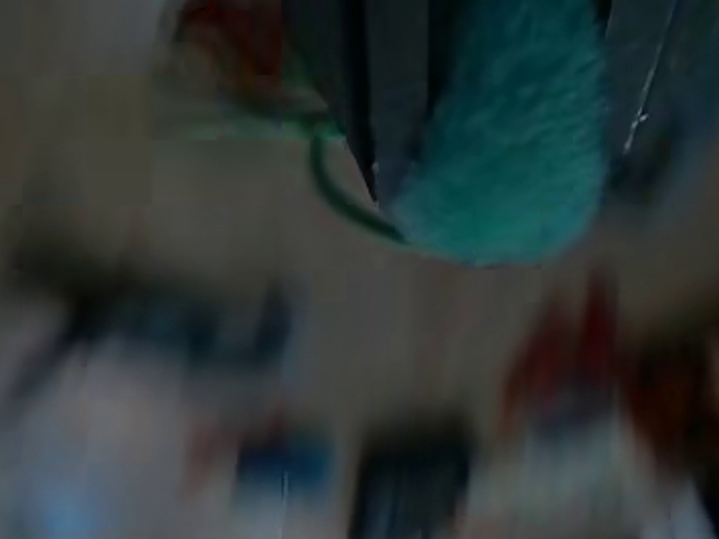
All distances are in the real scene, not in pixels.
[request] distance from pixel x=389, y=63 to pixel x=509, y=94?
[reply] Roughly 0.5 inches.
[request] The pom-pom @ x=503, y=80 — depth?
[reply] Roughly 3.2 inches.
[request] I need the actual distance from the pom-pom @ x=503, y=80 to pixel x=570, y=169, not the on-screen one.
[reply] Roughly 0.7 inches.
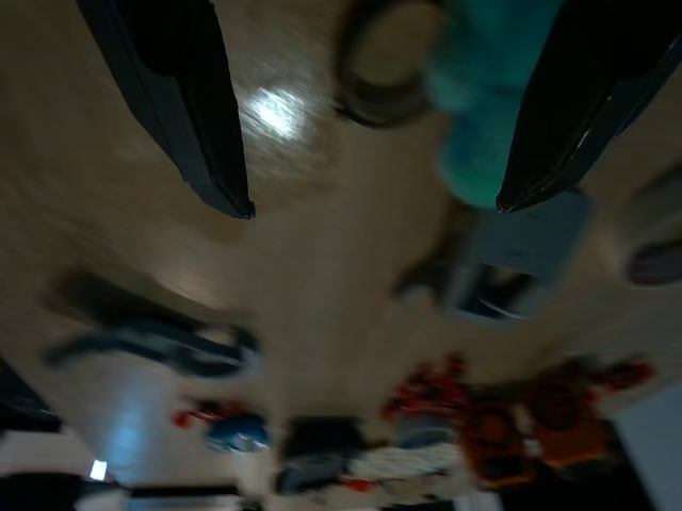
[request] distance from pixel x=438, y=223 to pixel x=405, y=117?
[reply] Roughly 3.3 inches.
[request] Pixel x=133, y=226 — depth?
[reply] Roughly 9.5 inches.
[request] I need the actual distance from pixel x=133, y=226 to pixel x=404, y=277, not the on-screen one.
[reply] Roughly 7.0 inches.
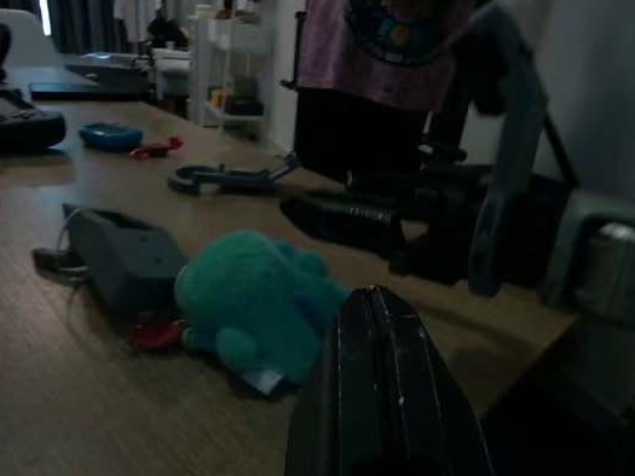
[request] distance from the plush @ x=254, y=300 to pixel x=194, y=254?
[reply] Roughly 5.4 inches.
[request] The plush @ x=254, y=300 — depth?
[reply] Roughly 11.1 inches.
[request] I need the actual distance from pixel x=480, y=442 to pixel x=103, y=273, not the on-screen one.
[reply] Roughly 11.3 inches.
